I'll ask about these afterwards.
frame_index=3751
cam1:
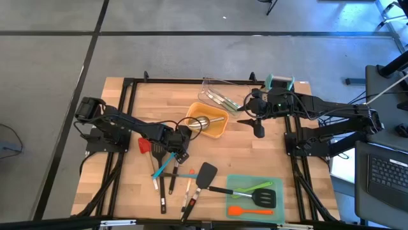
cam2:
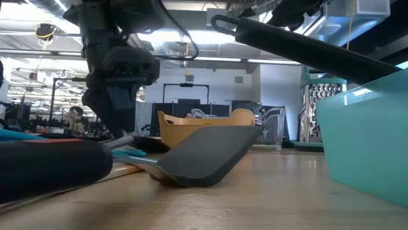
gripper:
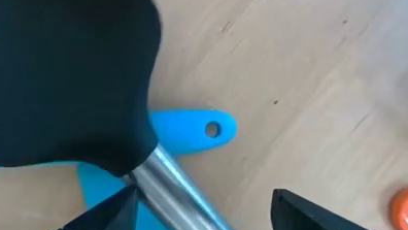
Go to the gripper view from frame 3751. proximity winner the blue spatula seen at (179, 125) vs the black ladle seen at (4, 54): black ladle
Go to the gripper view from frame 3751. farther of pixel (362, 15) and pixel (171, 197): pixel (362, 15)
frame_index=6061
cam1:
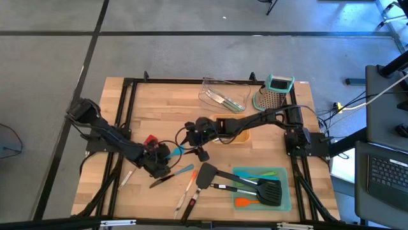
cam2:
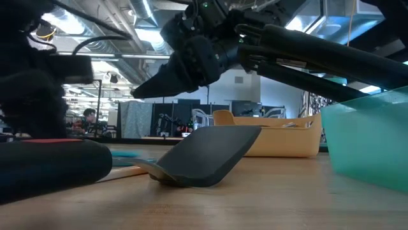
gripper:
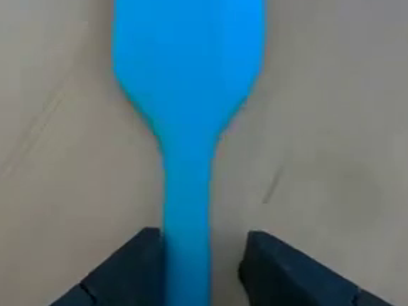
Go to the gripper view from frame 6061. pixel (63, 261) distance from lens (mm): 97
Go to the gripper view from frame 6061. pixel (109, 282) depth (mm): 73
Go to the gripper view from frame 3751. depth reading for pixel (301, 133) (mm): 155
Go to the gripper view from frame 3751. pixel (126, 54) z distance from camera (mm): 111
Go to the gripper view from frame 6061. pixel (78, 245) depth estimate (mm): 98
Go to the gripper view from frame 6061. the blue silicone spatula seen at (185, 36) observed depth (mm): 105
